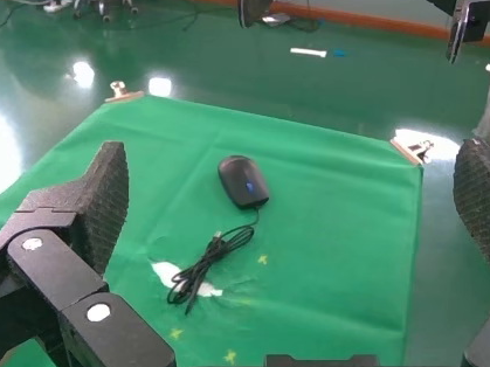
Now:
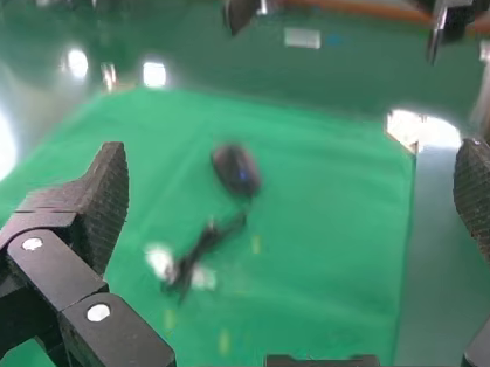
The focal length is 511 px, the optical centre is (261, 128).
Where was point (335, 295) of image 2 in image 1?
[341, 309]
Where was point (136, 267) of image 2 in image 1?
[142, 278]
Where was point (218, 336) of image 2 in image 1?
[224, 352]
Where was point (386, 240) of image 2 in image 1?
[393, 254]
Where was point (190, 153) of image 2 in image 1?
[197, 165]
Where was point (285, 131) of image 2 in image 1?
[293, 143]
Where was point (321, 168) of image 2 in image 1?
[327, 181]
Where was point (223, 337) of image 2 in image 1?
[230, 353]
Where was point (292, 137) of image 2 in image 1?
[299, 149]
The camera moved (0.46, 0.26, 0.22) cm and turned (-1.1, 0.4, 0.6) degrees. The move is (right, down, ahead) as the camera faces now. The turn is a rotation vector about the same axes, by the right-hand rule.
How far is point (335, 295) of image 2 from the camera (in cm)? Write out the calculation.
Same point in image 1: (341, 309)
Lens distortion: small
Without the rotation = (341, 309) rotated by (1.1, -0.4, -0.6) degrees = (339, 297)
Shift in x = 339 - 335 = 4 px, too small to triangulate
Depth by eye ~ 52.6 cm
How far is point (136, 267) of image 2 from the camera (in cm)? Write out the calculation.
Same point in image 1: (142, 278)
Lens distortion: small
Without the rotation = (142, 278) rotated by (1.1, -0.4, -0.6) degrees = (140, 269)
Shift in x = 140 - 136 = 4 px, too small to triangulate
Depth by eye ~ 54.5 cm
